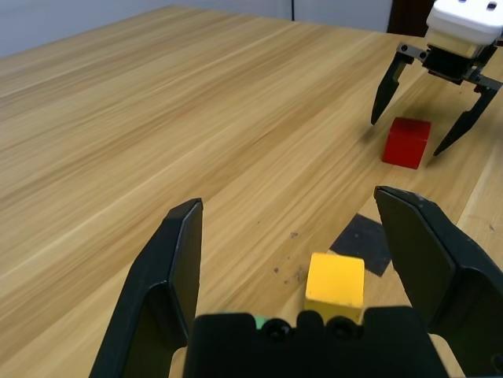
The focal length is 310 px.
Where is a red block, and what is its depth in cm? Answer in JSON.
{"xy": [407, 138], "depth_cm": 32.0}
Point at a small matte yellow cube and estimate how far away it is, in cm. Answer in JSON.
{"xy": [334, 290], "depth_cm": 19.8}
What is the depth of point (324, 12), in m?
1.282
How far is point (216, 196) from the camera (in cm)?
32.5
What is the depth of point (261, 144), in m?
0.382
